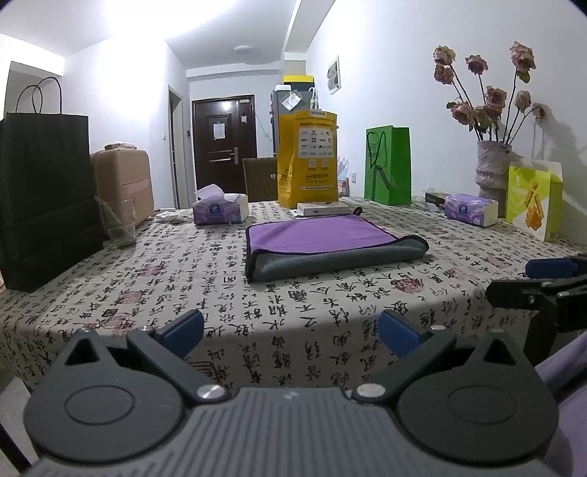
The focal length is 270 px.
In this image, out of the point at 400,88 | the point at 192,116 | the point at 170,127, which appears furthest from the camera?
the point at 192,116

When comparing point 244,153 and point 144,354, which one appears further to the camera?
point 244,153

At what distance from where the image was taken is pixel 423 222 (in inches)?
25.22

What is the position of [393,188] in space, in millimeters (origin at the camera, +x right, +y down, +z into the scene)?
(339, -185, 858)

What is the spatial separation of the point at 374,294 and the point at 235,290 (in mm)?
177

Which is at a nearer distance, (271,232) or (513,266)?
(513,266)

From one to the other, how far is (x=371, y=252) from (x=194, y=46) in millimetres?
4230

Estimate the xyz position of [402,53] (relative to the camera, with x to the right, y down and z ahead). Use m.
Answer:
(0.622, -1.074, 1.175)

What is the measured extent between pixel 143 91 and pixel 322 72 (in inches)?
82.10

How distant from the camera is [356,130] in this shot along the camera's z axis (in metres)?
2.080

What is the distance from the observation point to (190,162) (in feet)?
15.157

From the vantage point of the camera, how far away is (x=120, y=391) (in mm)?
50

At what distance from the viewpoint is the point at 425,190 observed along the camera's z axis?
39.34 inches

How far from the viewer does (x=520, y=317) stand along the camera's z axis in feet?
1.083

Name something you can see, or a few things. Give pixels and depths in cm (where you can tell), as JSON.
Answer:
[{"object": "calligraphy-print cloth", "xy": [206, 293], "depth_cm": 34.2}, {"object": "grey underside", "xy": [330, 262], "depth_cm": 39.3}, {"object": "glass", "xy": [119, 228]}, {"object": "flower vase", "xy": [492, 169], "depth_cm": 65.4}, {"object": "black paper bag", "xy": [44, 198]}, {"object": "yellow bag", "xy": [308, 157], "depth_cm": 80.2}]

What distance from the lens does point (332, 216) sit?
27.62 inches

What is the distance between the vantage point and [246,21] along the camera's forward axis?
2562 mm

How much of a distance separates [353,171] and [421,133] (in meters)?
1.072
